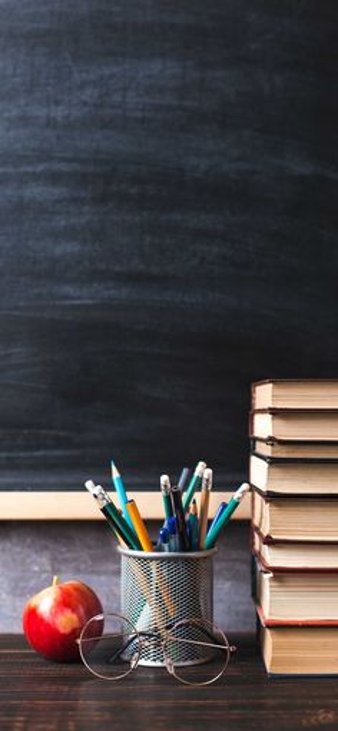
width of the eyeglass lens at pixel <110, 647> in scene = 0.05 meters.
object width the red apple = 0.07 meters.
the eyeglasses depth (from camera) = 1.25 meters.
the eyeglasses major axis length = 0.13 meters.
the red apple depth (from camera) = 1.26 meters.
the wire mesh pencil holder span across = 0.10 meters.
